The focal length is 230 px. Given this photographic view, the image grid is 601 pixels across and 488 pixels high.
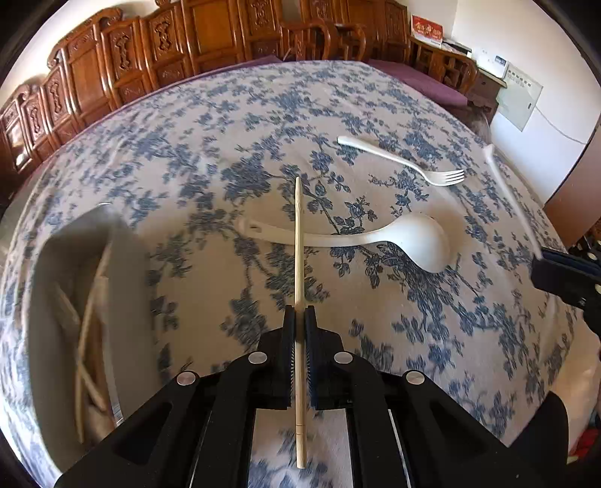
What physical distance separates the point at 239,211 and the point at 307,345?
0.136 metres

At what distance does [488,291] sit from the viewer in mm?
153

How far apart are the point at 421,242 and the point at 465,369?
104mm

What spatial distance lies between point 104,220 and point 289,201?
0.539ft

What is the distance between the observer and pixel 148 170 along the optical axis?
0.744 ft

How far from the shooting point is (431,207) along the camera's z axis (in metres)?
0.197

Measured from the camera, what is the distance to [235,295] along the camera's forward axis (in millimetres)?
154

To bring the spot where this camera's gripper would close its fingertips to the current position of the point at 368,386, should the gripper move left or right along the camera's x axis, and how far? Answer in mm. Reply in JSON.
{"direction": "right", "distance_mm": 22}

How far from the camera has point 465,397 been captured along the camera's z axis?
112 millimetres

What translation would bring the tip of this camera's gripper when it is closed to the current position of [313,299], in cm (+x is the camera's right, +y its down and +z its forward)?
(0.9, -0.5, 2.3)

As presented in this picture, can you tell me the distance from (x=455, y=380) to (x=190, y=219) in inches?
9.93

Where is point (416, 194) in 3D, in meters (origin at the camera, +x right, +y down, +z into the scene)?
(0.117, -0.061, 0.205)

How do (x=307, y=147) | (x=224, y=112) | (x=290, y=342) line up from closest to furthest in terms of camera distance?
1. (x=290, y=342)
2. (x=307, y=147)
3. (x=224, y=112)

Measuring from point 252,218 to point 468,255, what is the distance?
19.6 cm

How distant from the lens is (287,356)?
0.084 m

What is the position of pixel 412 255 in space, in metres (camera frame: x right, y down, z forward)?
(0.080, 0.000, 0.152)

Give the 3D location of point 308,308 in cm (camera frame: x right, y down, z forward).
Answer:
(0.4, 2.8, 11.8)

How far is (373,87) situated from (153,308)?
508 millimetres

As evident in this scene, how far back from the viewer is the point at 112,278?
0.346 ft

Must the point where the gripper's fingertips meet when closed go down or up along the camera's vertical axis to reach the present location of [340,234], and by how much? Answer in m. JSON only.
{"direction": "up", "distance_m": 0.051}

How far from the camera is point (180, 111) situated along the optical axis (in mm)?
311

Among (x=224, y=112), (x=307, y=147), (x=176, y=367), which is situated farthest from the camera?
(x=224, y=112)

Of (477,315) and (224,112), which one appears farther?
(224,112)

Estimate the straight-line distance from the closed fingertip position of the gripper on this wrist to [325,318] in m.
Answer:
0.025

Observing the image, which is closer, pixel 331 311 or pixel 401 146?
pixel 331 311

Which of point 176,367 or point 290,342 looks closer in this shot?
point 290,342

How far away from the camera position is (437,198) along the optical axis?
203 millimetres
